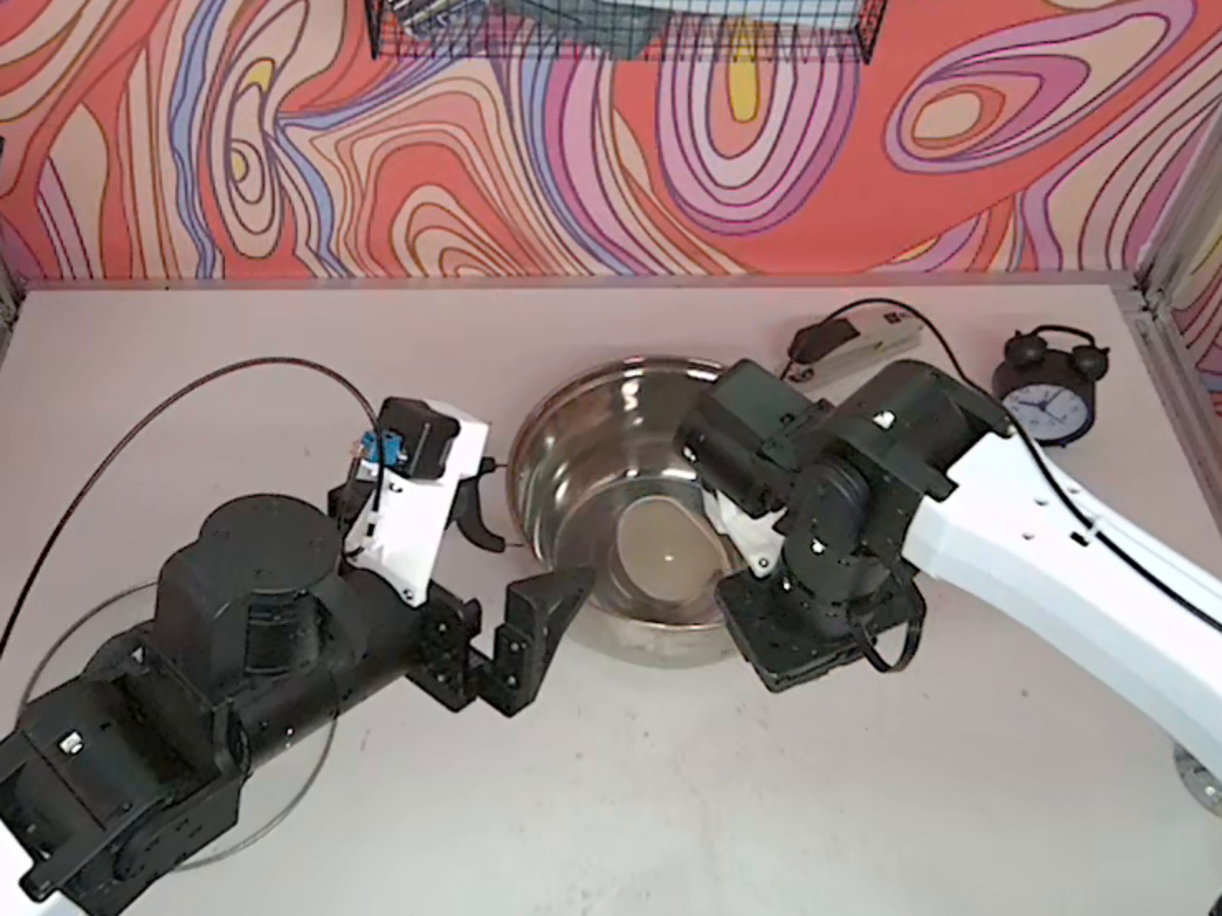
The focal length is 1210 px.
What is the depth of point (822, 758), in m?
0.913
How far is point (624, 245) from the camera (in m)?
1.237
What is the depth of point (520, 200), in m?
1.196
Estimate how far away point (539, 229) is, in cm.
122.0
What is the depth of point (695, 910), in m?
0.848
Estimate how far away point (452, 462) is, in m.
0.564
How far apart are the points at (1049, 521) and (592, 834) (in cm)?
49.0
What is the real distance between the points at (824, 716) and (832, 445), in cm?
46.5
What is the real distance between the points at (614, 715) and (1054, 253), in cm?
70.0
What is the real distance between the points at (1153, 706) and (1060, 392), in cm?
61.8
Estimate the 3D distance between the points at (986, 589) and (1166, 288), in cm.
88.3
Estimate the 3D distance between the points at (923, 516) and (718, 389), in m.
0.139
